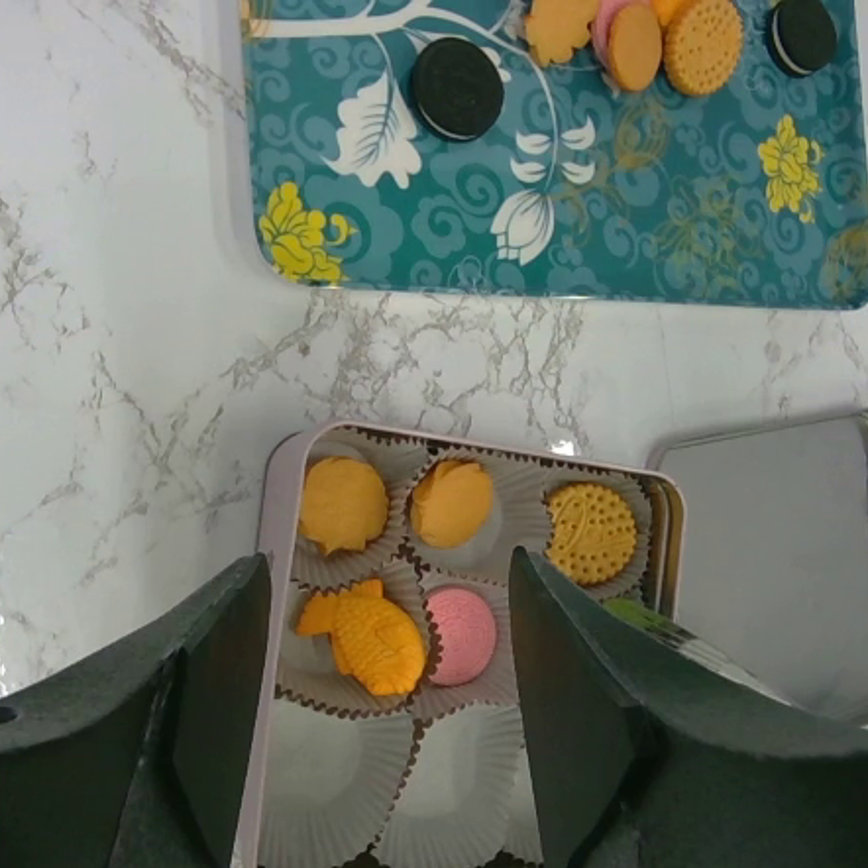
To place the lid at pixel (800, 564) at the teal flowered rectangular tray at pixel (654, 195), the robot would have to move it horizontally to the left in the image.
Looking at the image, the lid is positioned relative to the teal flowered rectangular tray at pixel (654, 195) in this vertical direction: down.
